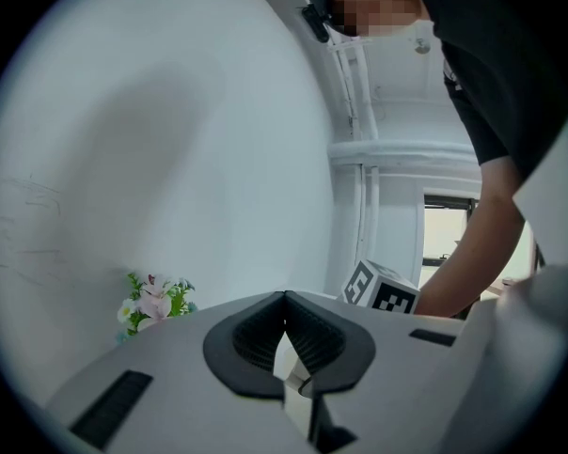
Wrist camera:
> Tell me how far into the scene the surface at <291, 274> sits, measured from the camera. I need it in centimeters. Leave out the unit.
82.5
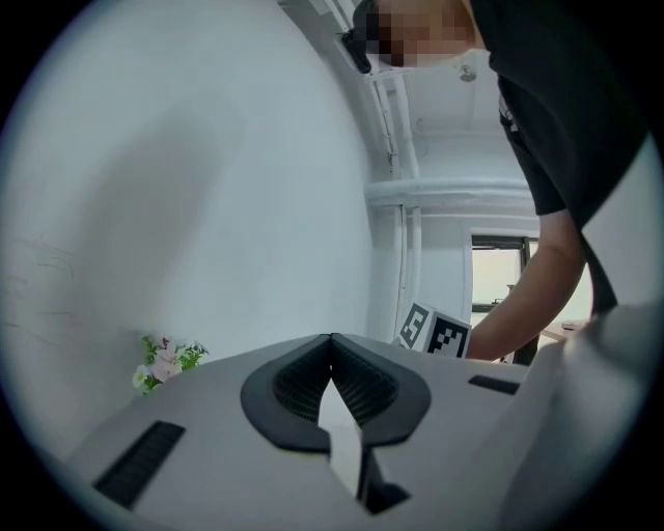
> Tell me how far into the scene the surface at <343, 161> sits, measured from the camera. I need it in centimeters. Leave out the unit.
96.5
